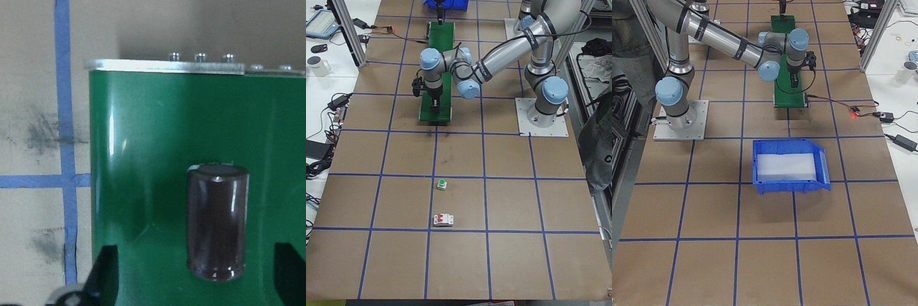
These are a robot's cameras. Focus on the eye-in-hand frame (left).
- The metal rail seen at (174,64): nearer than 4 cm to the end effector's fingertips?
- No
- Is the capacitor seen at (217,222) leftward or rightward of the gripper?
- Right
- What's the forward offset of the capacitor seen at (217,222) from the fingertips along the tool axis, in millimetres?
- 6 mm
